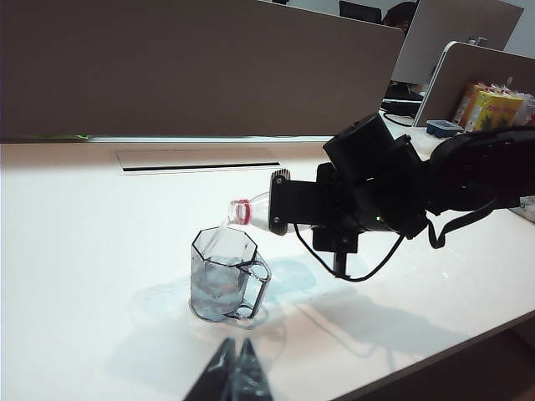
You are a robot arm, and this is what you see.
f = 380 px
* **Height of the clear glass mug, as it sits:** 10.0cm.
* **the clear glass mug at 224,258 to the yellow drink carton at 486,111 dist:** 111.6cm.
